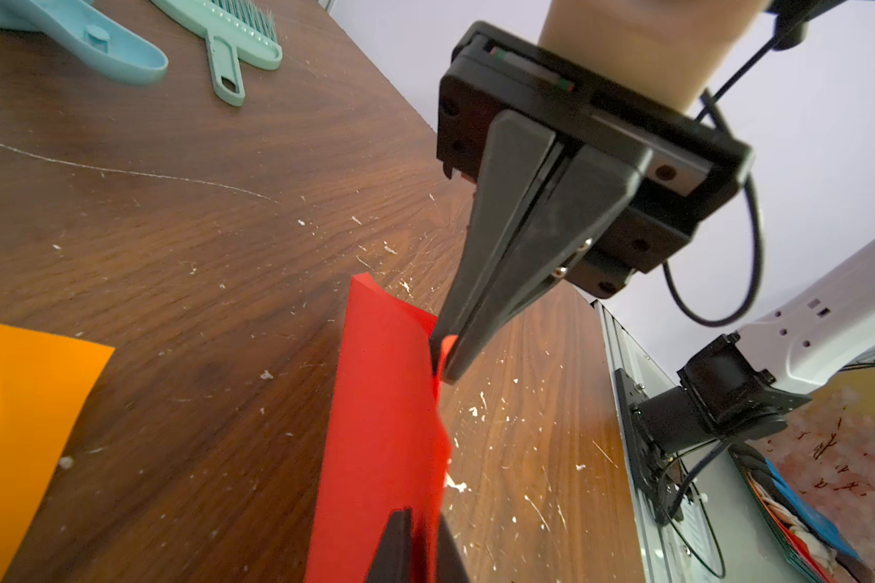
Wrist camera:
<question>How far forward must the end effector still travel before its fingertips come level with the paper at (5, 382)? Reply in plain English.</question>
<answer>The fingertips would come level with the paper at (5, 382) after a forward move of 29 millimetres.</answer>
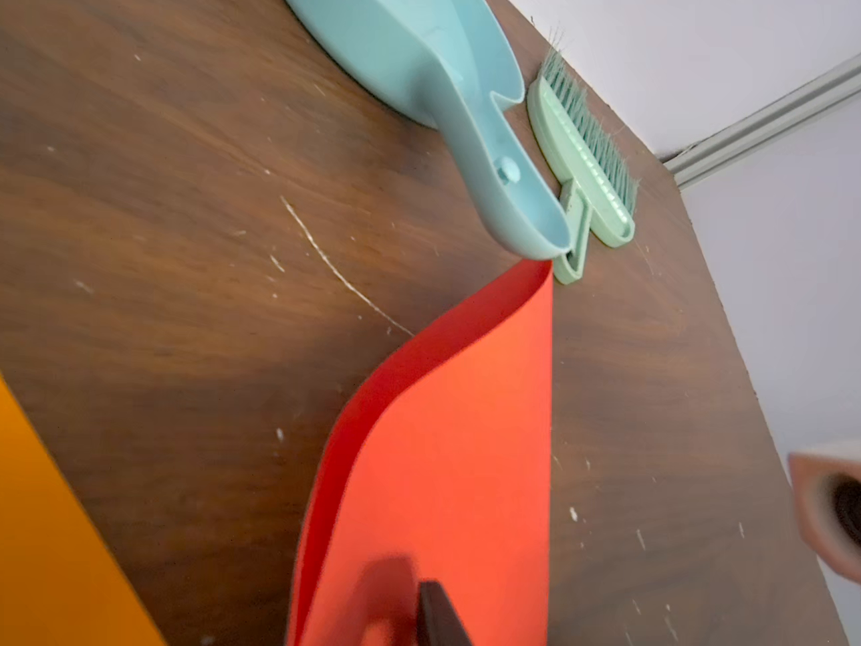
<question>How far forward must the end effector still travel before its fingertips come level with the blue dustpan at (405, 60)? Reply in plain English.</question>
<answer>The fingertips would come level with the blue dustpan at (405, 60) after a forward move of 113 millimetres.</answer>
